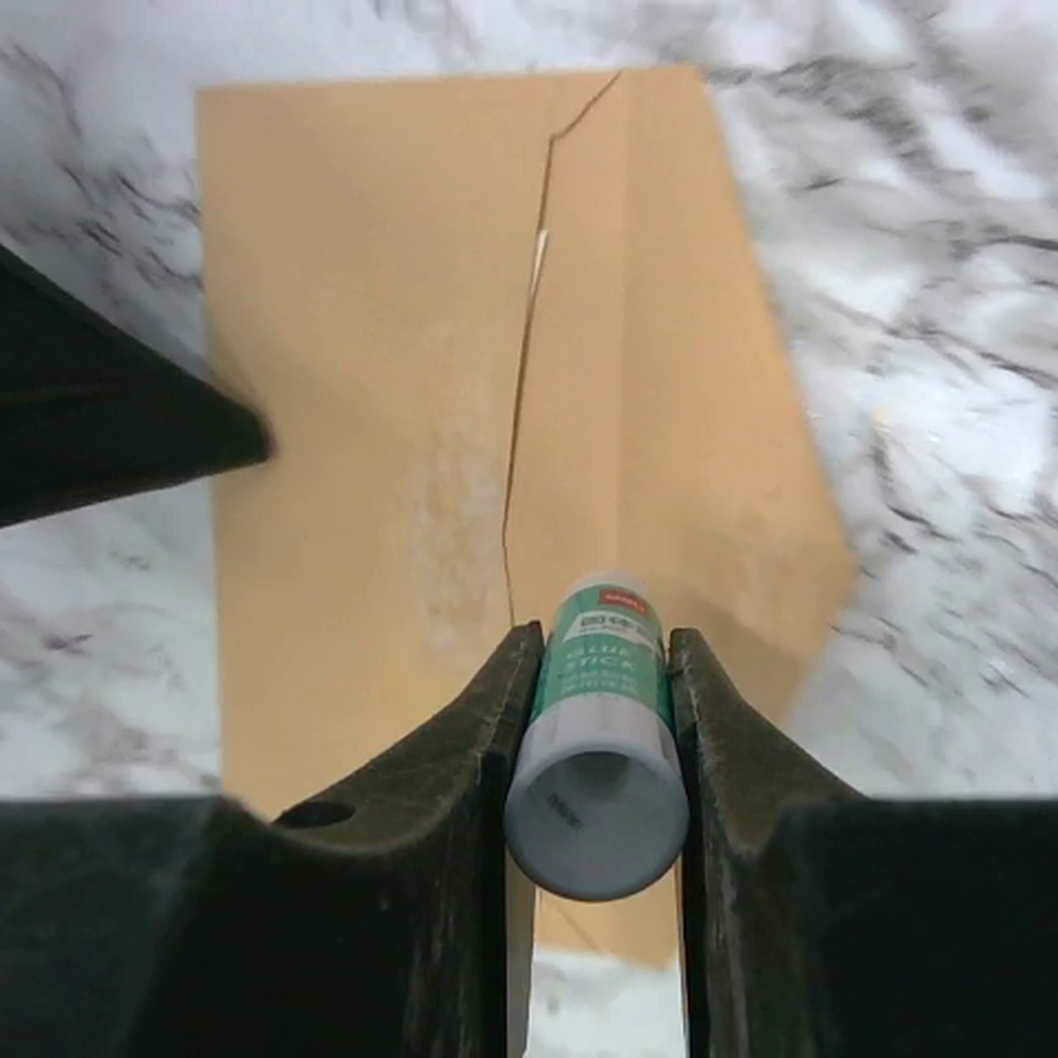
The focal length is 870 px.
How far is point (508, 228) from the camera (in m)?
0.208
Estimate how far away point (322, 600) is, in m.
0.229
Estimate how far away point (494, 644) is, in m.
0.224
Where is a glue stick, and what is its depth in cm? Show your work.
Position in the image: (598, 810)
Endpoints: (525, 737), (673, 737)
Apparent size = 673 - 525 = 148 px
Physical size ≈ 1.6 cm
Depth = focal length × physical size / apparent size = 870 × 1.6 / 148 = 9.4 cm
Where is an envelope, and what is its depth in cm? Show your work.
Position in the image: (486, 307)
Endpoints: (276, 448), (804, 424)
Apparent size = √((804 - 276)² + (448 - 424)²) = 529 px
Physical size ≈ 13.6 cm
Depth = focal length × physical size / apparent size = 870 × 13.6 / 529 = 22.4 cm
